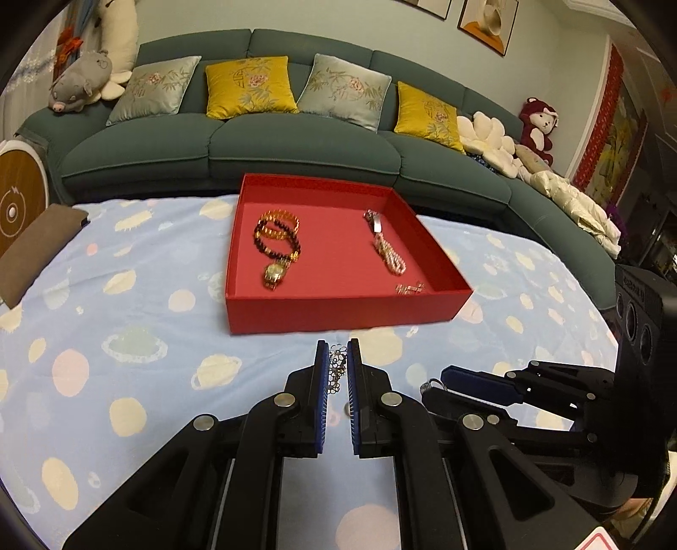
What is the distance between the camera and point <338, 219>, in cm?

38.9 centimeters

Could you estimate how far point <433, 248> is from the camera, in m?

0.318 meters

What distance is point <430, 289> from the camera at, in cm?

31.7 centimeters

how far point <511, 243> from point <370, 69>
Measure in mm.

1316 millimeters

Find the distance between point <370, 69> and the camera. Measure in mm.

1132 millimeters

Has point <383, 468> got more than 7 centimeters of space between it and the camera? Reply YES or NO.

YES

